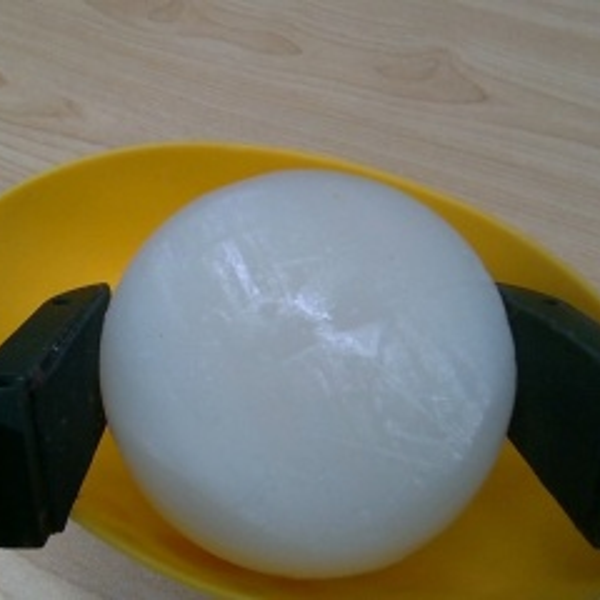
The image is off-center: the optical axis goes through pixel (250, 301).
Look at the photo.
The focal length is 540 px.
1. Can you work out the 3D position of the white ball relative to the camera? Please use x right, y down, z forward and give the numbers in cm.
(0.8, 0.6, 7.1)
